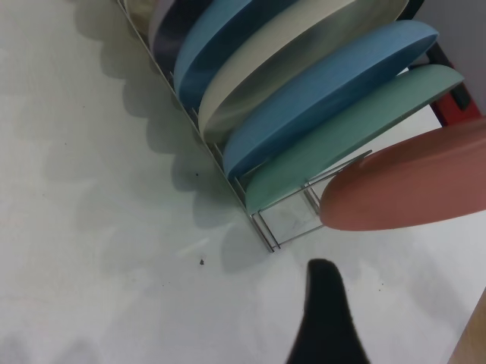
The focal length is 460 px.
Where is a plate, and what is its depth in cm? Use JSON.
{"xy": [389, 105], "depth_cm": 28.0}
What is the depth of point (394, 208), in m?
0.29
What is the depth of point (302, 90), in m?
0.29
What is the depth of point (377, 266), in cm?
52.4
